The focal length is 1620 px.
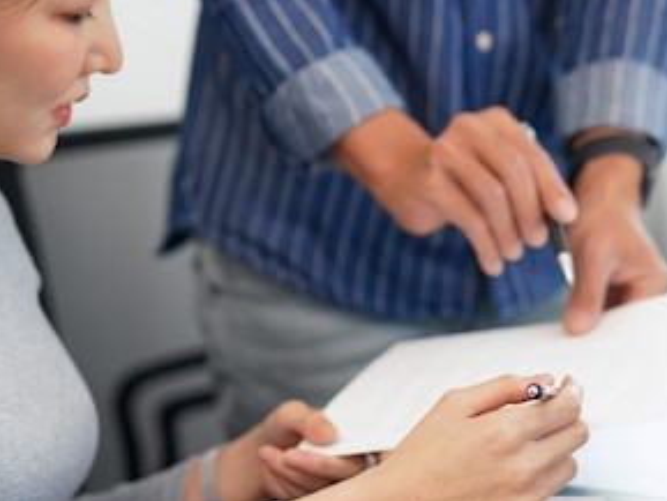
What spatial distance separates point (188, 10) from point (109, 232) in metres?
0.41

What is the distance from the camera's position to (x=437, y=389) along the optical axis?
1.18 m

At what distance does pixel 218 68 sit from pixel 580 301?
0.50 meters

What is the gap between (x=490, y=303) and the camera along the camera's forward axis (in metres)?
1.57

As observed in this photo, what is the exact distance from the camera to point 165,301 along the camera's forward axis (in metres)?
2.59

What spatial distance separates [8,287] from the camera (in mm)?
1250

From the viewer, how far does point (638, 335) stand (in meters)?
1.21

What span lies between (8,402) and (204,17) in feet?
1.93

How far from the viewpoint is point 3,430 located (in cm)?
111

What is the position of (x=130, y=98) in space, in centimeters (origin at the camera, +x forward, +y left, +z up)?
(246, 30, 23)

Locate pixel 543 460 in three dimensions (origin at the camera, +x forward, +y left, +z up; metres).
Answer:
(0.98, -0.13, -0.13)

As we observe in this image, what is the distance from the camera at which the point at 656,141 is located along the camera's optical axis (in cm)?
151

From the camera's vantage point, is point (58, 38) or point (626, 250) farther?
point (626, 250)

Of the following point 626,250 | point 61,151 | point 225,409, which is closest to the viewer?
point 626,250

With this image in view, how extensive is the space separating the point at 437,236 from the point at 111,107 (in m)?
0.99

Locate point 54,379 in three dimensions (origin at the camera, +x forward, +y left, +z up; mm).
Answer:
(1226, 208, -96)

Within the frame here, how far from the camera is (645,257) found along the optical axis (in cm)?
136

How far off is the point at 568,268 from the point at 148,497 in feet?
1.27

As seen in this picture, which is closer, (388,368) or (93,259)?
(388,368)

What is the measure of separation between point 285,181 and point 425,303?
0.59 feet

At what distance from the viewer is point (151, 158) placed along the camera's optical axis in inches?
98.7

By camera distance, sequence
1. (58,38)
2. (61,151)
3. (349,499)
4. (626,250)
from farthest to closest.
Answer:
(61,151), (626,250), (58,38), (349,499)

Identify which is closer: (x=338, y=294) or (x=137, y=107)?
(x=338, y=294)
